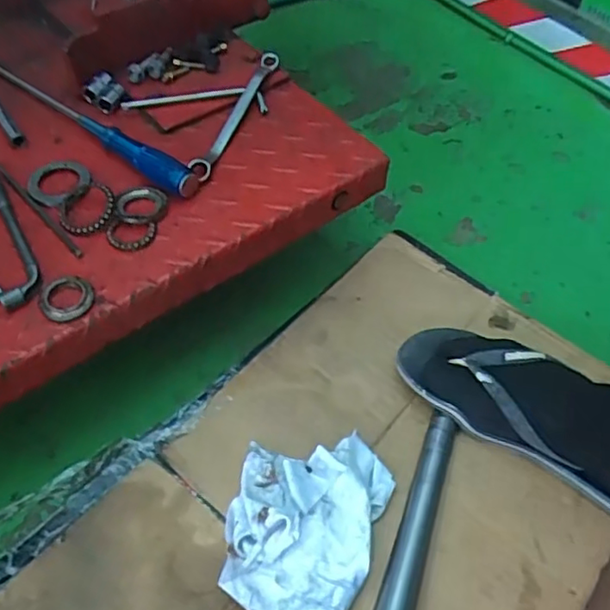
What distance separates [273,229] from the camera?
0.526m

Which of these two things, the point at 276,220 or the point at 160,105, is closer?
the point at 276,220

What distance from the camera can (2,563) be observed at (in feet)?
1.613

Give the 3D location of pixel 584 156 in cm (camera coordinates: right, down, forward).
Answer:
(37.3, -19.9, 82.7)

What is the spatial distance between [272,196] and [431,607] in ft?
1.176

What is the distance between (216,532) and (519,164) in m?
0.594

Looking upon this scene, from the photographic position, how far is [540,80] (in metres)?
0.907

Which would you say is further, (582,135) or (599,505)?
(582,135)

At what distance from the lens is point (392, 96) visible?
894 millimetres

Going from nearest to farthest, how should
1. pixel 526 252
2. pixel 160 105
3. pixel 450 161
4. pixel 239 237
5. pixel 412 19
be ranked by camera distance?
pixel 239 237, pixel 160 105, pixel 526 252, pixel 450 161, pixel 412 19

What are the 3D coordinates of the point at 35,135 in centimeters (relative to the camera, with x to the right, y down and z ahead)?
(-25.6, -16.1, 58.8)

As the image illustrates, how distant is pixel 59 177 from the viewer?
0.544m

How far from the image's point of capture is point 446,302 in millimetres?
656

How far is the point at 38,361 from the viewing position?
0.447 m

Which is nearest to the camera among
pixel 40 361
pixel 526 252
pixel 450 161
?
pixel 40 361

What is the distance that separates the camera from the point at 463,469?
1.775 feet

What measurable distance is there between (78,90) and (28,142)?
7.6 cm

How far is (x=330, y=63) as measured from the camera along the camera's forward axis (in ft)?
3.021

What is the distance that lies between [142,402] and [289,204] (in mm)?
229

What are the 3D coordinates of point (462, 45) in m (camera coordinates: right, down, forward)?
(0.246, -0.406, 0.968)

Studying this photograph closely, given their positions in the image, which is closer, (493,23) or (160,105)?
(160,105)

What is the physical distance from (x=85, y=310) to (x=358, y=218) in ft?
1.216

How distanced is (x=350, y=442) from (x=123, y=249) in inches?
9.90
